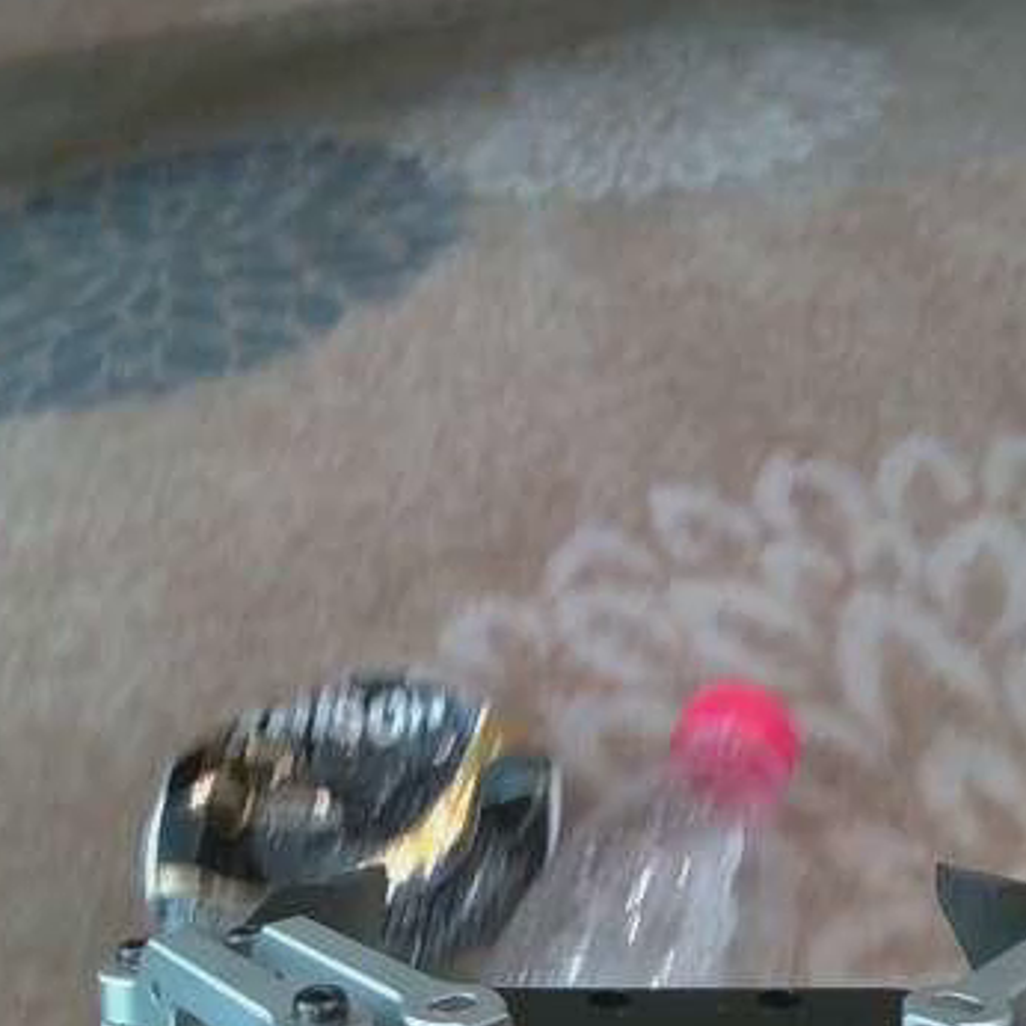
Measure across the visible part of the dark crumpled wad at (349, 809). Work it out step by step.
Actual size ≈ 10.0 cm
Endpoints: (164, 779), (553, 844)
Apparent size = √((553 - 164)² + (844 - 779)²) = 394 px
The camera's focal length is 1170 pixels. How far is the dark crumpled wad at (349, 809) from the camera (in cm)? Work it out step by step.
Depth = focal length × actual size / apparent size = 1170 × 10.0 / 394 = 29.7 cm
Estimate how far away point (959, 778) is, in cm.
32.5
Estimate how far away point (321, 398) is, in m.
0.534
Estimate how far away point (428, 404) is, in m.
0.518
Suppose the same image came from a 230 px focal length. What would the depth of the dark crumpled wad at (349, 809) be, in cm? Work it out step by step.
Depth = focal length × actual size / apparent size = 230 × 10.0 / 394 = 5.8 cm
